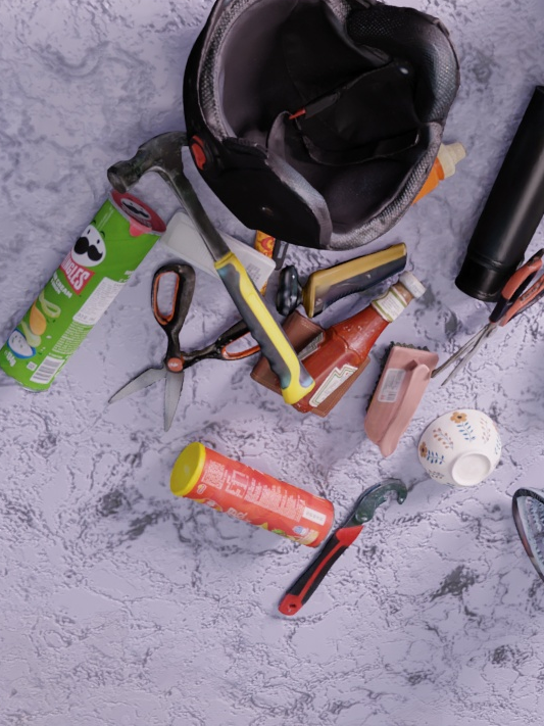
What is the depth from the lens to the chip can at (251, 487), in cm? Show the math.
Edge pixels: (174, 463), (332, 525)
Real size across the view ≈ 21.9 cm
Size in pixels = √((332 - 174)² + (525 - 463)²) = 170 px
Focal length ≈ 940 px
Distance from the camera = focal length × real size / size in pixels = 940 × 21.9 / 170 = 121.1 cm
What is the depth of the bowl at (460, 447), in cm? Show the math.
Edge pixels: (417, 447), (502, 447)
Real size across the view ≈ 11.2 cm
Size in pixels = 502 - 417 = 85 px
Distance from the camera = focal length × real size / size in pixels = 940 × 11.2 / 85 = 123.9 cm
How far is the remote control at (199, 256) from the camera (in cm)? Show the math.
Edge pixels: (166, 228), (267, 280)
Real size across the view ≈ 12.6 cm
Size in pixels = √((267 - 166)² + (280 - 228)²) = 114 px
Distance from the camera = focal length × real size / size in pixels = 940 × 12.6 / 114 = 103.9 cm
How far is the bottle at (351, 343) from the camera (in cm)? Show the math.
Edge pixels: (408, 272), (298, 410)
Real size across the view ≈ 20.7 cm
Size in pixels = √((408 - 298)² + (410 - 272)²) = 176 px
Distance from the camera = focal length × real size / size in pixels = 940 × 20.7 / 176 = 110.6 cm
